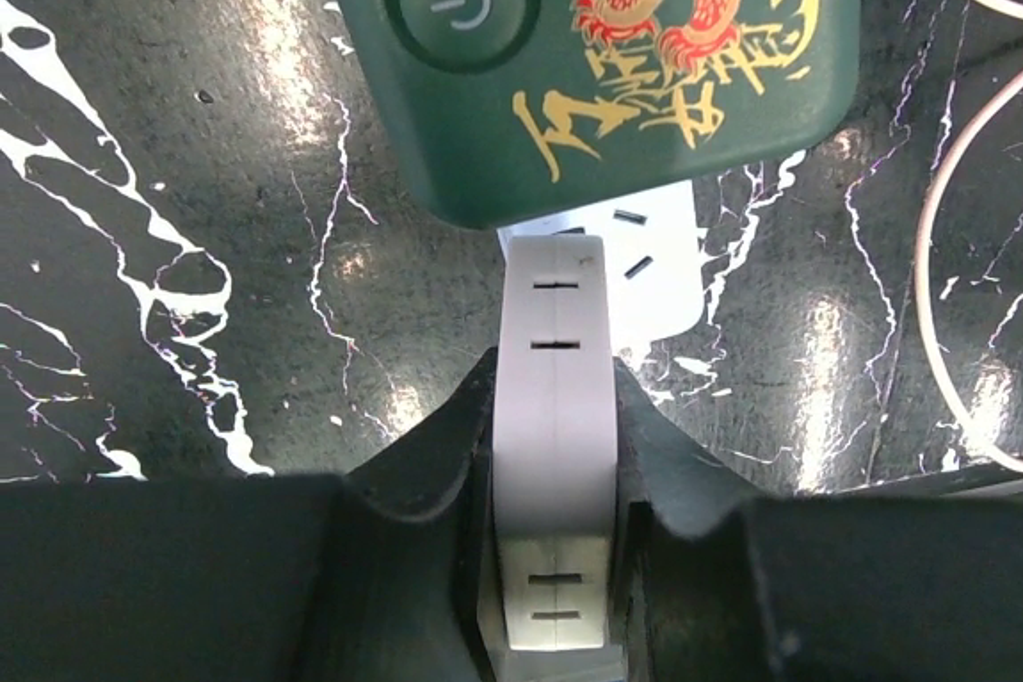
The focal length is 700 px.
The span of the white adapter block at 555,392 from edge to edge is 1.6 centimeters.
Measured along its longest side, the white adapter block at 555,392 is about 6.4 centimeters.
